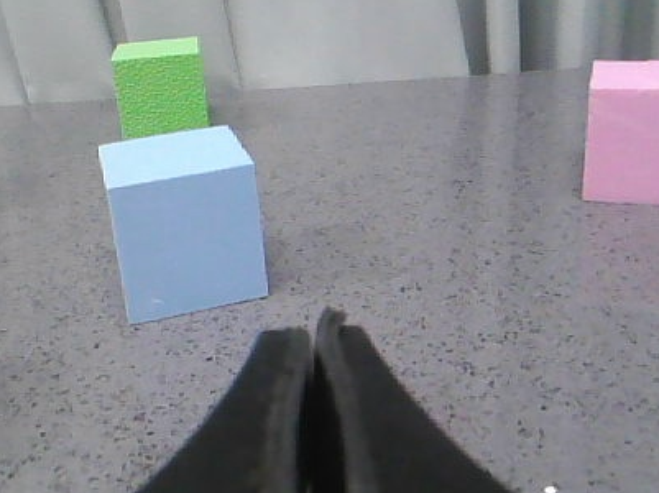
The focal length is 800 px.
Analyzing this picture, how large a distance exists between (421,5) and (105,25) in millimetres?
265

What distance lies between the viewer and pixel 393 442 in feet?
0.278

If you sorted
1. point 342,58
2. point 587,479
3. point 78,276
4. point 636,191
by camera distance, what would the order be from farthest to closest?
point 342,58 > point 636,191 > point 78,276 > point 587,479

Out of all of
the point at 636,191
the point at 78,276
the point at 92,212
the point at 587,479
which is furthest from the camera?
the point at 92,212

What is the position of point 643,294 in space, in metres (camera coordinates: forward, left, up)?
(0.333, -0.127, -0.019)

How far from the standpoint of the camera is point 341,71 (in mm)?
686

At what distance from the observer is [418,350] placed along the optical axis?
12.11 inches

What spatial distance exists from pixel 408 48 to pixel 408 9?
3.3 centimetres

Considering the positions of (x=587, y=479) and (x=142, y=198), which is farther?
(x=142, y=198)

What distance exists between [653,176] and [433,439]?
0.356 meters

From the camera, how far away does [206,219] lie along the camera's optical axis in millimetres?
328

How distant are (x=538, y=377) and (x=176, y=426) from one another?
4.95 inches

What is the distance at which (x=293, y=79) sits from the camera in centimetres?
69.1

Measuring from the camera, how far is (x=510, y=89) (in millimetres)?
633

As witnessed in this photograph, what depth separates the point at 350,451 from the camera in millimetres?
84

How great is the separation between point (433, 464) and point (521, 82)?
0.609 m

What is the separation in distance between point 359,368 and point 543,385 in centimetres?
19.5

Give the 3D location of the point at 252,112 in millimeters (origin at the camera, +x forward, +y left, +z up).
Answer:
(626, 61, 105)

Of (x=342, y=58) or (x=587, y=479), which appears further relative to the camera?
(x=342, y=58)

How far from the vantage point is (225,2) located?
0.668 m

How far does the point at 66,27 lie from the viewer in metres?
0.658

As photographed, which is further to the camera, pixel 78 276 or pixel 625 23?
pixel 625 23

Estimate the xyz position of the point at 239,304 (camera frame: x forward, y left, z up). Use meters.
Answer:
(0.348, 0.039, -0.025)
